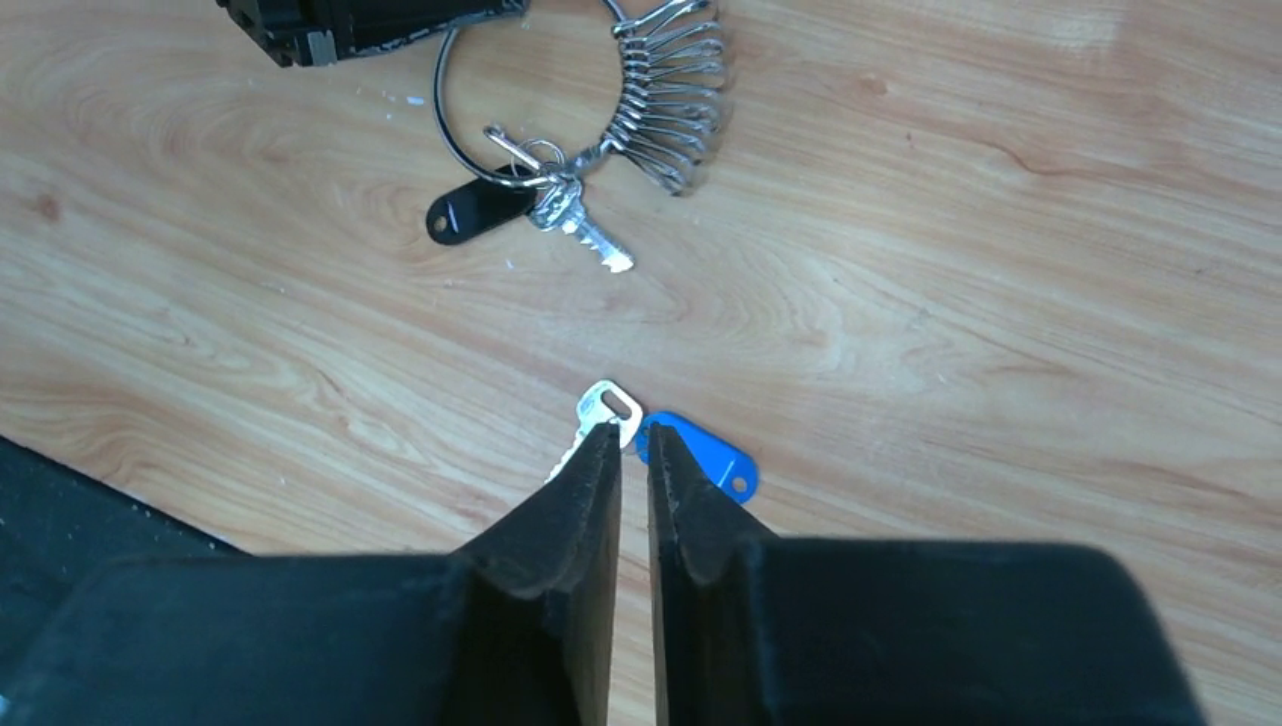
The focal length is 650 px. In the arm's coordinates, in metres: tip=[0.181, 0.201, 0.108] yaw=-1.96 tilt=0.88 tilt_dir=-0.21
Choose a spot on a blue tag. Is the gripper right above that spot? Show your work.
Blue tag: pixel (727, 465)
Where the gripper would land: (677, 403)
Error right in the picture ≈ 0.019 m
Error up in the picture ≈ -0.022 m
Picture right, in the arm's axes = (cos(yaw), sin(yaw)) = (cos(-1.96), sin(-1.96)) = (-0.379, -0.925)
Picture up, in the arm's axes = (-sin(yaw), cos(yaw)) = (0.925, -0.379)
Move = error right × picture right + error up × picture up = 0.019 × (-0.379, -0.925) + (-0.022) × (0.925, -0.379) = (-0.028, -0.009) m
New position = tip + move = (0.181, 0.201) + (-0.028, -0.009) = (0.153, 0.192) m
Length of the move = √((-0.028)² + (-0.009)²) = 0.029 m
Lined up (within 0.02 m)? 0.029 ≥ 0.02, so no
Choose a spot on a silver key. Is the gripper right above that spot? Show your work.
Silver key: pixel (590, 401)
Where the gripper would land: (677, 403)
Error right in the picture ≈ -0.034 m
Error up in the picture ≈ 0.000 m
Picture right, in the arm's axes = (cos(yaw), sin(yaw)) = (cos(-1.96), sin(-1.96)) = (-0.379, -0.925)
Picture up, in the arm's axes = (-sin(yaw), cos(yaw)) = (0.925, -0.379)
Move = error right × picture right + error up × picture up = -0.034 × (-0.379, -0.925) + 0.000 × (0.925, -0.379) = (0.013, 0.031) m
New position = tip + move = (0.181, 0.201) + (0.013, 0.031) = (0.194, 0.232) m
Length of the move = √(0.013² + 0.031²) = 0.034 m
Lined up (within 0.02 m)? 0.034 ≥ 0.02, so no
